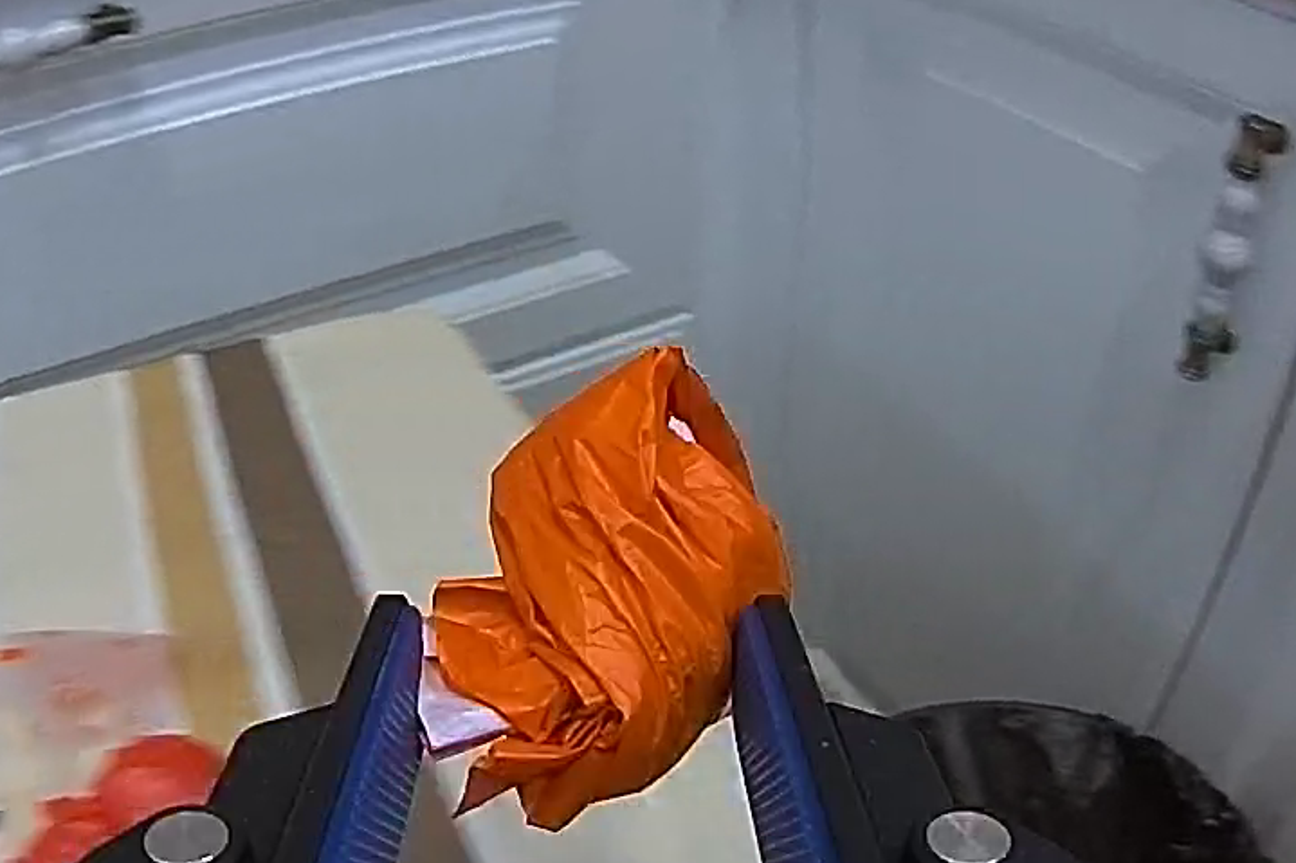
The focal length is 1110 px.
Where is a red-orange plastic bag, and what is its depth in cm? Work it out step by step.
Pixel: (635, 539)
Opposite edges: (497, 793), (711, 401)
Span in pixels = sqrt((711 - 497)^2 + (793 - 401)^2) = 447 px
Actual span: about 5.1 cm
Depth = focal length * actual span / span in pixels = 1110 * 5.1 / 447 = 12.7 cm
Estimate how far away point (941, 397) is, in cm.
62.3
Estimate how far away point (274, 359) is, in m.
0.439
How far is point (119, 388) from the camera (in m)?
0.426
